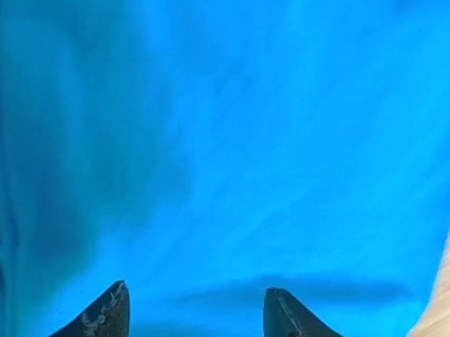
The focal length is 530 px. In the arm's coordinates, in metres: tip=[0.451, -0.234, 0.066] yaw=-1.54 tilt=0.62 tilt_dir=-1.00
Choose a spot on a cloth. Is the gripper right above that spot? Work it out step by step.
Cloth: pixel (197, 111)
Going straight down, the gripper lands at: (147, 238)
Gap right in the image ≈ 0.019 m
Gap up in the image ≈ 0.039 m
Image right, in the arm's axes = (cos(yaw), sin(yaw)) = (cos(-1.54), sin(-1.54)) = (0.031, -1.000)
Image up, in the arm's axes = (-sin(yaw), cos(yaw)) = (1.000, 0.031)
Move = gap right · image right + gap up · image up = 0.019 · (0.031, -1.000) + 0.039 · (1.000, 0.031) = (0.040, -0.018) m
Goal = tip + move = (0.451, -0.234) + (0.040, -0.018) = (0.491, -0.252) m
Length of the move = √(0.040² + (-0.018)²) = 0.044 m
Lined up (within 0.02 m)? 0.044 ≥ 0.02, so no
